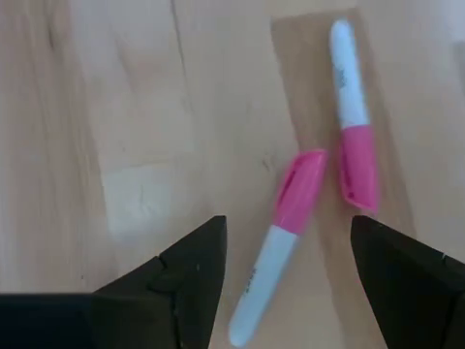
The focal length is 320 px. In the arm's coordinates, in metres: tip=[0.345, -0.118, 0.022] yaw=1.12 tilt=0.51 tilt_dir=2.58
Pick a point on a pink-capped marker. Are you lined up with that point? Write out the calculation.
Pink-capped marker: pixel (298, 190)
Where the gripper would land: (284, 231)
Offset right in the picture: about 0.006 m
Offset up in the picture: about 0.017 m
Picture right, in the arm's axes = (cos(yaw), sin(yaw)) = (cos(1.12), sin(1.12)) = (0.436, 0.900)
Picture up, in the arm's axes = (-sin(yaw), cos(yaw)) = (-0.900, 0.436)
Move = offset right * picture right + offset up * picture up = 0.006 * (0.436, 0.900) + 0.017 * (-0.900, 0.436) = (-0.013, 0.013) m
Goal = tip + move = (0.345, -0.118) + (-0.013, 0.013) = (0.332, -0.105) m
Length of the move = sqrt((-0.013)^2 + 0.013^2) = 0.018 m
Lined up (within 0.02 m)? 0.018 < 0.02, so yes
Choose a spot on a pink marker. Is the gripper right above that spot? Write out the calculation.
Pink marker: pixel (359, 174)
Where the gripper would land: (284, 231)
Offset right in the picture: about 0.033 m
Offset up in the picture: about 0.025 m
Picture right, in the arm's axes = (cos(yaw), sin(yaw)) = (cos(1.12), sin(1.12)) = (0.436, 0.900)
Picture up, in the arm's axes = (-sin(yaw), cos(yaw)) = (-0.900, 0.436)
Move = offset right * picture right + offset up * picture up = 0.033 * (0.436, 0.900) + 0.025 * (-0.900, 0.436) = (-0.008, 0.041) m
Goal = tip + move = (0.345, -0.118) + (-0.008, 0.041) = (0.337, -0.077) m
Length of the move = sqrt((-0.008)^2 + 0.041^2) = 0.042 m
Lined up (within 0.02 m)? 0.042 >= 0.02, so no
